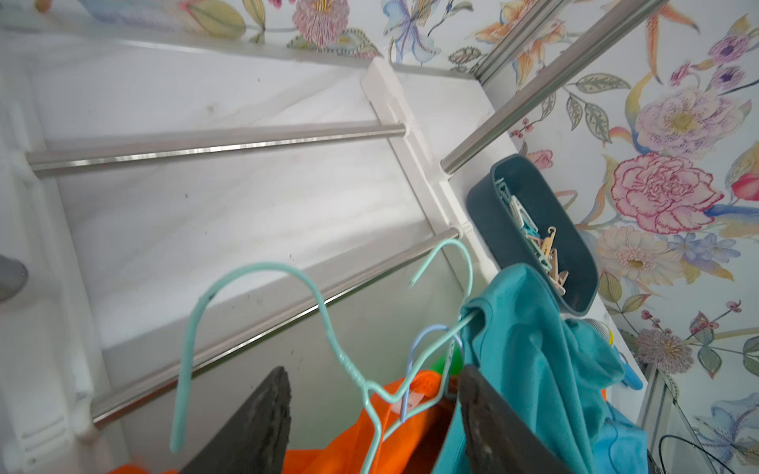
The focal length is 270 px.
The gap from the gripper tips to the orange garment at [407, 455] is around 9.3cm.
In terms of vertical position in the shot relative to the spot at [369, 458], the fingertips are further up.
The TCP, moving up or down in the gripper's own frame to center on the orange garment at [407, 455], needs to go 8.9cm down.
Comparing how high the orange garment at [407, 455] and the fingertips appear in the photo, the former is lower.
